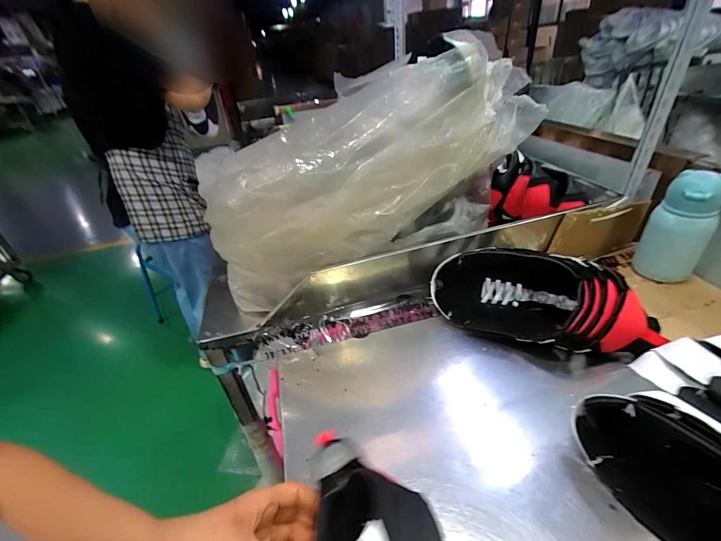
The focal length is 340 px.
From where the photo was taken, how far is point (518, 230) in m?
0.600

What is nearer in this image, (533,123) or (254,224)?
(254,224)

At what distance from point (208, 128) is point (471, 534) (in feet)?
4.748

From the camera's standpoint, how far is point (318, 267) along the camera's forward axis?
21.23 inches

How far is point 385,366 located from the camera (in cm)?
49.5

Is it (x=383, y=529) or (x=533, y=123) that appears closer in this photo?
(x=383, y=529)

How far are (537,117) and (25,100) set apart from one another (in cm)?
150.4

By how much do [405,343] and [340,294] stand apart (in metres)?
0.134

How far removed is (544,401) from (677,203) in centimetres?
37.1

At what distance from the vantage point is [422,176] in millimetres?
518

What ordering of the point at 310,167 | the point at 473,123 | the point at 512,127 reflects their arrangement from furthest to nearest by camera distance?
the point at 512,127, the point at 473,123, the point at 310,167

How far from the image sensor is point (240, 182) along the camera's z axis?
1.608ft

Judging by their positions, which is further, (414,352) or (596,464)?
(414,352)

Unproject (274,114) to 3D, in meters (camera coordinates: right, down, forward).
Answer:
(-0.412, -0.749, 1.644)

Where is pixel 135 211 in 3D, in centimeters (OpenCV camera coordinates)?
(-70.7, -18.5, 107.2)

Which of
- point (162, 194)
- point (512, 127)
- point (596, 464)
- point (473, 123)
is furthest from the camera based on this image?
point (162, 194)

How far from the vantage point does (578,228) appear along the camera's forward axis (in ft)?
2.013

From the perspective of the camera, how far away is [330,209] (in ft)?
1.589

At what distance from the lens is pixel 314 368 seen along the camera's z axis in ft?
1.674

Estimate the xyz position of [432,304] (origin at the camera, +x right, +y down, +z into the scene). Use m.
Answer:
(0.124, 0.058, 0.591)

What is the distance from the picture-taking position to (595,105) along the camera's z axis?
2078 millimetres

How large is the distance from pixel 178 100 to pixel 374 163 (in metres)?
0.825

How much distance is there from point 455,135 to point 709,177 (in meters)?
0.376
